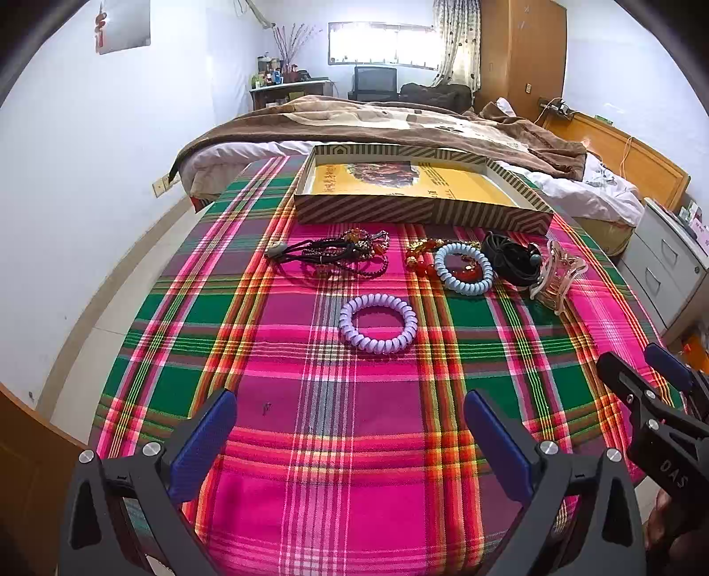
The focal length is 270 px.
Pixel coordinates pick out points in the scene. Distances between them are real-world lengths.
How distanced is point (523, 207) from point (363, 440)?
39.3 centimetres

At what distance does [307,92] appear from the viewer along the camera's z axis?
1998 millimetres

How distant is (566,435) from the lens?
125 mm

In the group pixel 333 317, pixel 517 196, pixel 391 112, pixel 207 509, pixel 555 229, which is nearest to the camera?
pixel 207 509

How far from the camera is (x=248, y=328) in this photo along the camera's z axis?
0.619 ft

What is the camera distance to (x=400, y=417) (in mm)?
145

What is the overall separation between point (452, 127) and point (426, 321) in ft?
4.336

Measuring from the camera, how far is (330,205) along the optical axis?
26.7 cm

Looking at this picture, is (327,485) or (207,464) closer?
(207,464)

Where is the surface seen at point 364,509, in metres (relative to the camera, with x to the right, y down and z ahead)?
(0.007, 0.100, 0.110)

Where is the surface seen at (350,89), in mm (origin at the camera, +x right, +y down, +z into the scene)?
(-12, -2264, 2116)

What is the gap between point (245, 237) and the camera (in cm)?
27.1

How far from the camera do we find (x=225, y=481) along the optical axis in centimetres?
11.5

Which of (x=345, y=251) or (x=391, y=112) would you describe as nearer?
(x=345, y=251)

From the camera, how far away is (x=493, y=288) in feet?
0.716

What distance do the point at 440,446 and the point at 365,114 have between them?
1292mm

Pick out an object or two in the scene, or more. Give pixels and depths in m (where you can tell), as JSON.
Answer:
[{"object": "purple hair tie", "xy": [378, 323]}, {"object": "box", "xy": [421, 215], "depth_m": 0.278}]
